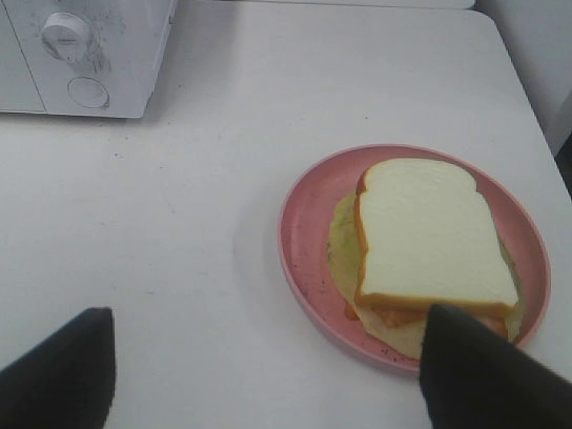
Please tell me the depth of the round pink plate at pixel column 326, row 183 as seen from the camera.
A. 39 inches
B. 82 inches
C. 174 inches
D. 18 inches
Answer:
D
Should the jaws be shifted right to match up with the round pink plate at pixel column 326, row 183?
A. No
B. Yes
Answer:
B
